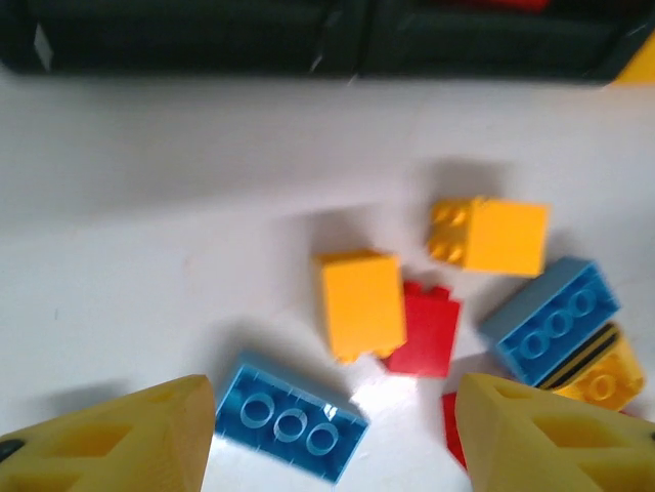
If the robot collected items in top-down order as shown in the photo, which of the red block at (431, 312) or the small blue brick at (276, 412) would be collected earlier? The red block.
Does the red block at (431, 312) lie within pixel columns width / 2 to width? Yes.
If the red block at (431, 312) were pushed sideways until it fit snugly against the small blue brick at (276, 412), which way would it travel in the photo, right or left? Left.
